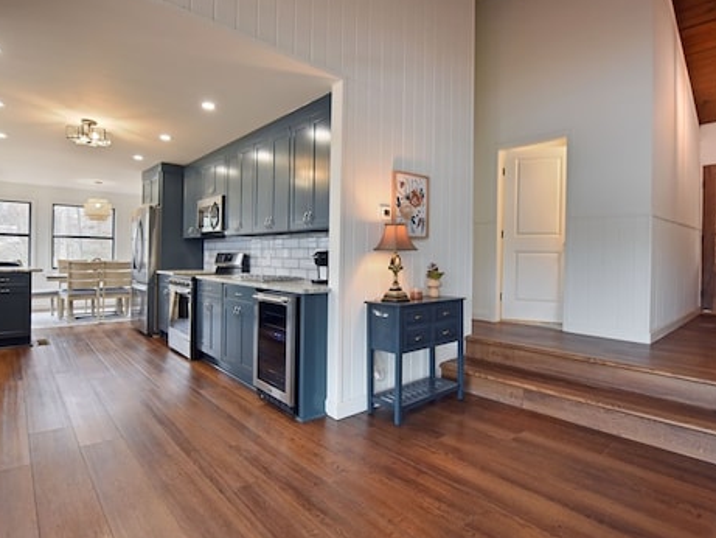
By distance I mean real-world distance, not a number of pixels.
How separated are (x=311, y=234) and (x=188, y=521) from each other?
9.21 feet

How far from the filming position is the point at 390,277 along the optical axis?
349 cm

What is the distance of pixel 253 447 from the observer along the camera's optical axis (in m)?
2.61

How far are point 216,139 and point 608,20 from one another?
4.27 metres

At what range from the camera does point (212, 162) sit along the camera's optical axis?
5472 mm

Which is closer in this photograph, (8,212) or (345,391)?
(345,391)

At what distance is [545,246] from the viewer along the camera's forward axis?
5.09 m

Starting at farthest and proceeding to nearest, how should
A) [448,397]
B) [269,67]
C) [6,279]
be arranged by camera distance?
[6,279] → [448,397] → [269,67]

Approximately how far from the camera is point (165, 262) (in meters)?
6.11

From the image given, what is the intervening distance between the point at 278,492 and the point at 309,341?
1.12m

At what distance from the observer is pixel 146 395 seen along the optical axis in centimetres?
346

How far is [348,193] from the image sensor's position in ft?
10.4

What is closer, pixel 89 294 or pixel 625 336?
pixel 625 336

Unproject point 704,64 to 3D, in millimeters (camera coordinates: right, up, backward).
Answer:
(4563, 2697, -5698)

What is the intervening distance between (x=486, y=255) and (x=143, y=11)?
14.1 ft

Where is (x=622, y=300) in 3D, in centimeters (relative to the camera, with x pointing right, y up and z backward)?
(255, -31, -419)

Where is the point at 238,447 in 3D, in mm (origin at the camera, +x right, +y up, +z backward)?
(-729, -1079, -2605)

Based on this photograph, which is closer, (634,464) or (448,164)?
(634,464)

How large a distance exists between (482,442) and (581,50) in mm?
4091

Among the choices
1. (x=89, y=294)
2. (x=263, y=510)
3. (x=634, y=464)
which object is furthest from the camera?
(x=89, y=294)

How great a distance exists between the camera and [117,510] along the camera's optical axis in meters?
1.93

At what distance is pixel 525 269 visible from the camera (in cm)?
519

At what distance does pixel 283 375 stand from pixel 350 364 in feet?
1.62
